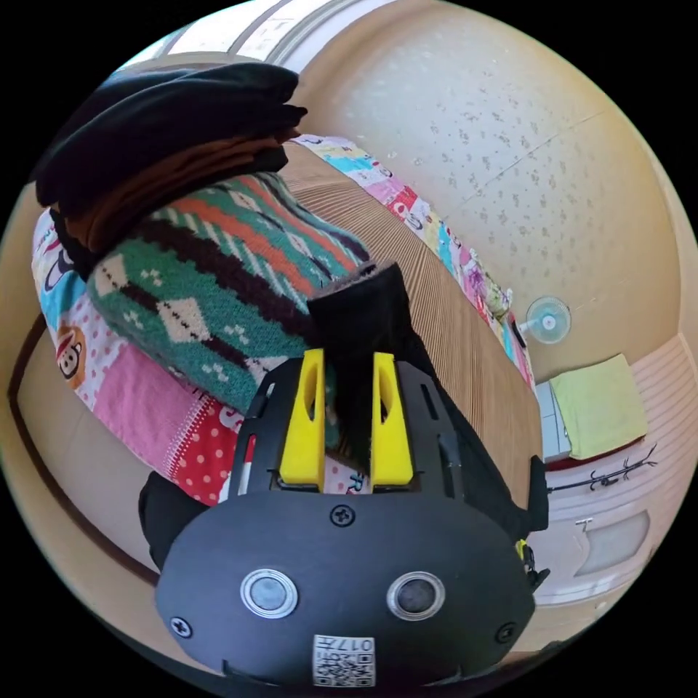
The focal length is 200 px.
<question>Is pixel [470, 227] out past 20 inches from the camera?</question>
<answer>Yes.</answer>
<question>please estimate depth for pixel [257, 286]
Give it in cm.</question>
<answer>13.7 centimeters.</answer>
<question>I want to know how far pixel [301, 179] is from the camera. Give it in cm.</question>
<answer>40.4 centimeters.</answer>
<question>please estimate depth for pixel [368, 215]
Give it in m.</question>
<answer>0.508 meters.</answer>
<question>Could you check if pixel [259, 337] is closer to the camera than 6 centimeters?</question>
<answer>No.</answer>
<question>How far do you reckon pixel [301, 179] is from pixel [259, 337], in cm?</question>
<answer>52.3 centimeters.</answer>
